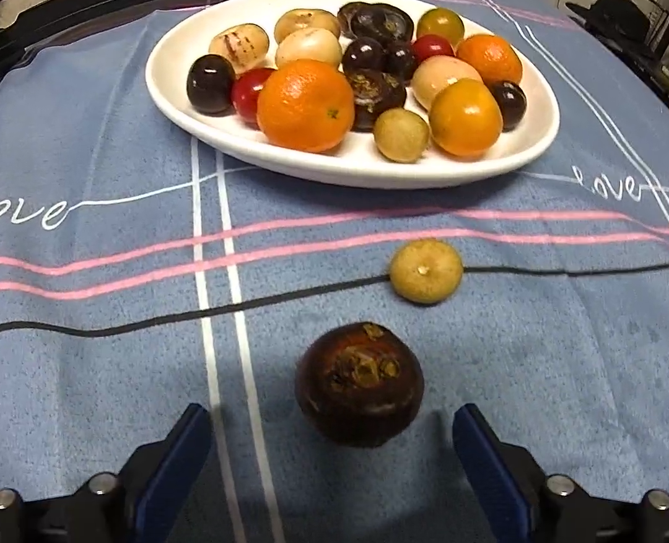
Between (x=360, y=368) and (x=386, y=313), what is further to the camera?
(x=386, y=313)

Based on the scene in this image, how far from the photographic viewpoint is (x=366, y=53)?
197mm

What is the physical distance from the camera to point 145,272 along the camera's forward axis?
147mm

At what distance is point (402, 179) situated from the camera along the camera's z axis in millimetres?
143

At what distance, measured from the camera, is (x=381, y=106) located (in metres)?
0.179

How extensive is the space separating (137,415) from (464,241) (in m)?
0.155

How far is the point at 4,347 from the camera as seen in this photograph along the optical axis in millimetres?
117

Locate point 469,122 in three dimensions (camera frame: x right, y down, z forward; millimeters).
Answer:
(64, -72, 163)

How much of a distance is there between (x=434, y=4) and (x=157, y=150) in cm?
32.5

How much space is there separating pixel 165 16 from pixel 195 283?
12.57 inches

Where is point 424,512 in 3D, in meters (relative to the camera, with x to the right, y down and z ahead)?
(0.032, 0.082, 0.109)

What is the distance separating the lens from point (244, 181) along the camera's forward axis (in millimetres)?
176

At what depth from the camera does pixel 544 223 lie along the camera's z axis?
18.0 cm

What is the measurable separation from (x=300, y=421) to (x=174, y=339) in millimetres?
57

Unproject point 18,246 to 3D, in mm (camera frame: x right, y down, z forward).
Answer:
(-158, -17, 142)

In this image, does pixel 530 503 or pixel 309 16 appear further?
pixel 309 16

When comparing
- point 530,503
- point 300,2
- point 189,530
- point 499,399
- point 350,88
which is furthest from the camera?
point 300,2

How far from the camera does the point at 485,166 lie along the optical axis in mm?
146

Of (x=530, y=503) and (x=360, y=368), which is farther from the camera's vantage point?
(x=360, y=368)

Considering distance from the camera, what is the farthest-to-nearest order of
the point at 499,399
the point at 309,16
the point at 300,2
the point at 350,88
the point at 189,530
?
the point at 300,2
the point at 309,16
the point at 350,88
the point at 499,399
the point at 189,530

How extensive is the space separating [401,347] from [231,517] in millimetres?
82

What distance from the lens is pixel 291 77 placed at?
0.148m

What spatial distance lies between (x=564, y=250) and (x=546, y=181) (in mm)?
48
